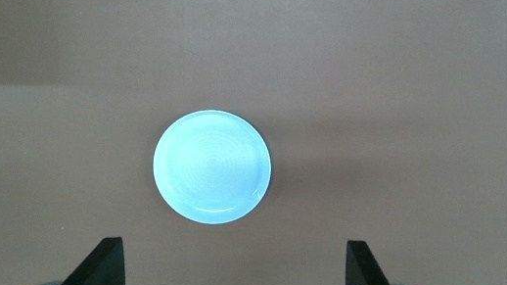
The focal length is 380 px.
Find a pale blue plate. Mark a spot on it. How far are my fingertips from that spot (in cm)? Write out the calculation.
Where the fingertips would meet: pixel (238, 250), depth ~ 16.4 cm
Pale blue plate: pixel (212, 169), depth ~ 61.3 cm
Forward = object depth - fingertip depth = 61.3 - 16.4 = 44.9 cm
Right of the fingertips ~ -7.1 cm
Down from the fingertips ~ 3.3 cm
Total distance = sqrt(forward**2 + right**2 + down**2) = sqrt(44.9**2 + (-7.1)**2 + 3.3**2) = 45.6 cm
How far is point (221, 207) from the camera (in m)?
0.619
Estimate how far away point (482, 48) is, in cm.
58.3
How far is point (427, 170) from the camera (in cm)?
61.3
